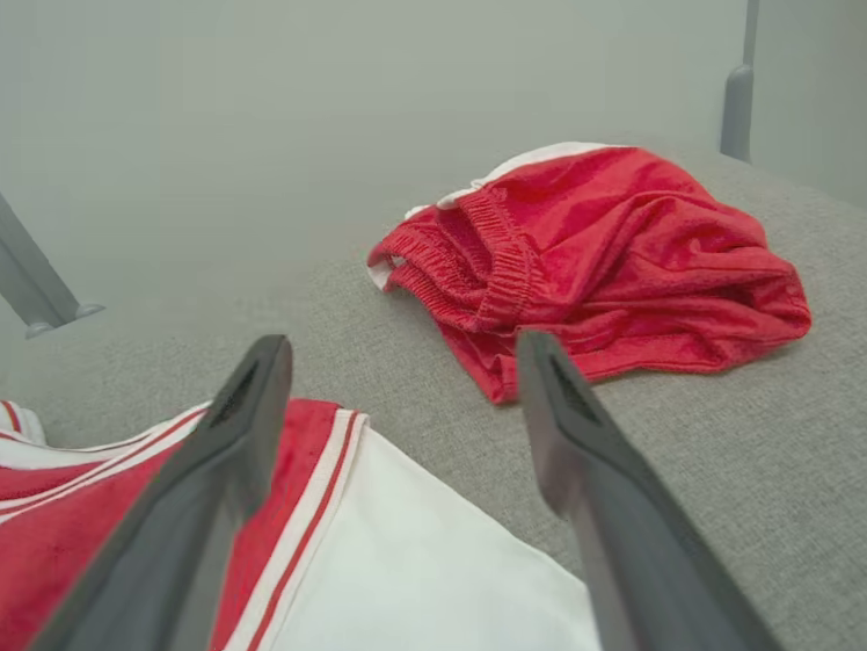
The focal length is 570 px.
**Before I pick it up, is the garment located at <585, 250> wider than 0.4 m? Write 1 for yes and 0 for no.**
0

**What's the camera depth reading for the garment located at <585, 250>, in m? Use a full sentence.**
Looking through the camera, the garment located at <585, 250> is about 0.26 m away.

